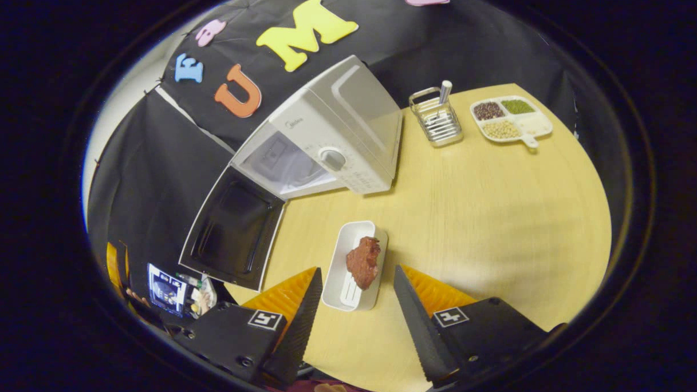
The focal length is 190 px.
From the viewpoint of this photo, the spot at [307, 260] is 38.4 centimeters away.
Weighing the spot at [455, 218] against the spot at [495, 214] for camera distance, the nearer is the spot at [495, 214].
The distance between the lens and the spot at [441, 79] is 46.5 centimeters.
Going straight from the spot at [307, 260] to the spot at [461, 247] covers 31.3 centimeters.
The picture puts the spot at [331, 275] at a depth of 27.0 centimeters.
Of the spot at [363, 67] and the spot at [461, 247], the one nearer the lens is the spot at [461, 247].
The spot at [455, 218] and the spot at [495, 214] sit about 6.7 centimeters from each other.
